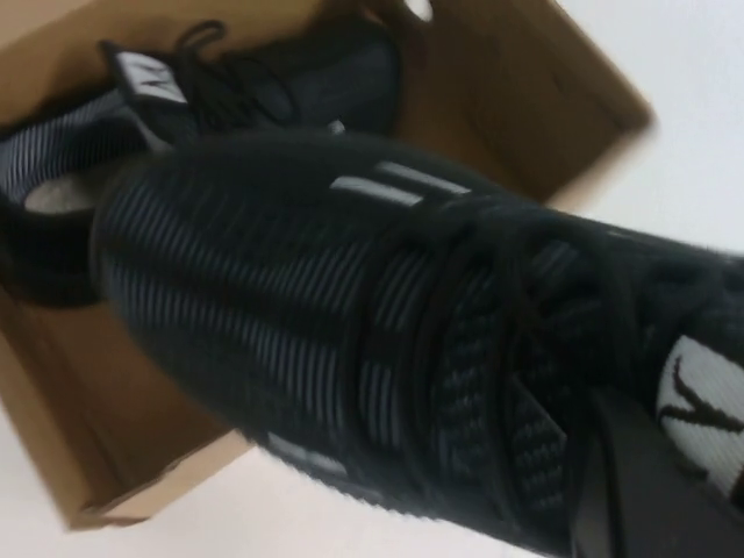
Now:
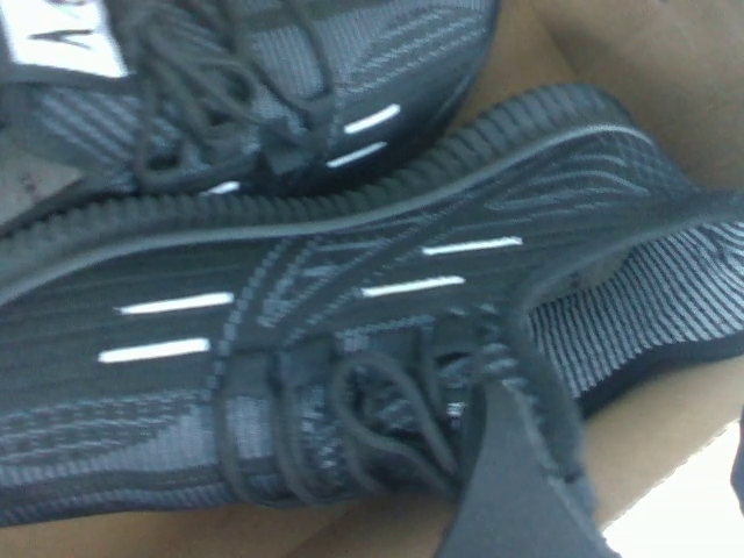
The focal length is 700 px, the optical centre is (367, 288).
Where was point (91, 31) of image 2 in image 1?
[167, 82]
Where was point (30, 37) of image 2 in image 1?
[141, 83]
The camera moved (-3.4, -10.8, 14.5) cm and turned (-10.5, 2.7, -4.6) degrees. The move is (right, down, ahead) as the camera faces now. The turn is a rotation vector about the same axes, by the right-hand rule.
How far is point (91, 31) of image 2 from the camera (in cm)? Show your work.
Match in image 1: (167, 82)
Lens distortion: small
Corrected for the turn = (167, 82) rotated by (10.5, -2.7, 4.6) degrees = (138, -90)
Parallax in y = -90 - 31 = -121 px
Pixels from centre = -90 - 288 = -378 px
Depth = (focal length · move down - pixels from centre · move ahead) / parallax = (700 · (-10.8) - (-378) · 14.5) / (-121) = (-7560 - (-5481)) / (-121) = -2079 / (-121) = 17.2 cm
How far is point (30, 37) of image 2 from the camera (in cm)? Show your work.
Match in image 1: (141, 83)
Lens distortion: small
Corrected for the turn = (141, 83) rotated by (10.5, -2.7, 4.6) degrees = (109, -92)
Parallax in y = -92 - 37 = -129 px
Pixels from centre = -92 - 288 = -380 px
Depth = (focal length · move down - pixels from centre · move ahead) / parallax = (700 · (-10.8) - (-380) · 14.5) / (-129) = (-7560 - (-5510)) / (-129) = -2050 / (-129) = 15.9 cm
